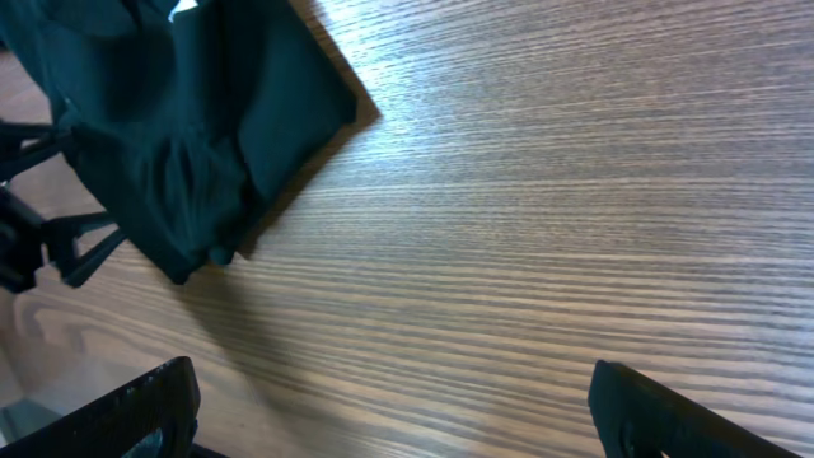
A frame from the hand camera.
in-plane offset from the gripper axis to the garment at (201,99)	left: 129 millimetres; up: 37 millimetres
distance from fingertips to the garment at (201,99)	238 millimetres
